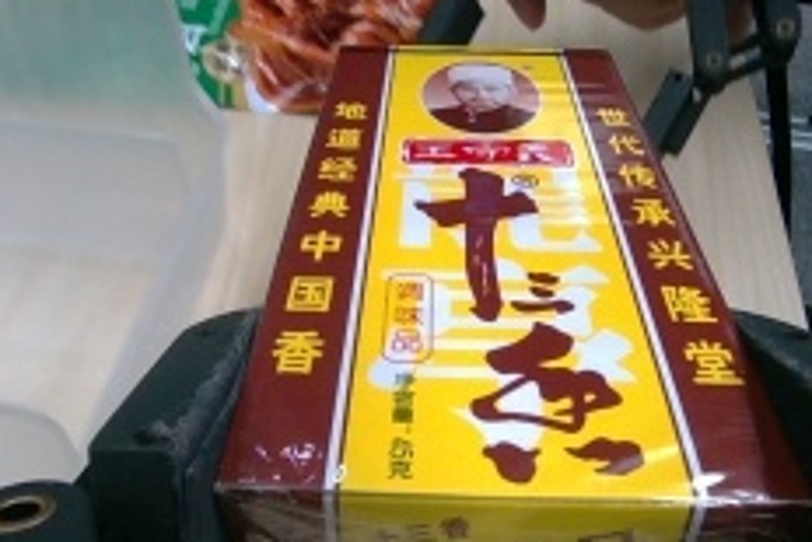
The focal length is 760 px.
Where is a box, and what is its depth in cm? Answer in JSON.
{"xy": [509, 456], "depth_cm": 7.6}
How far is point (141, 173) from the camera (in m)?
0.246
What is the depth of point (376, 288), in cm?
9.6
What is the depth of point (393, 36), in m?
0.372
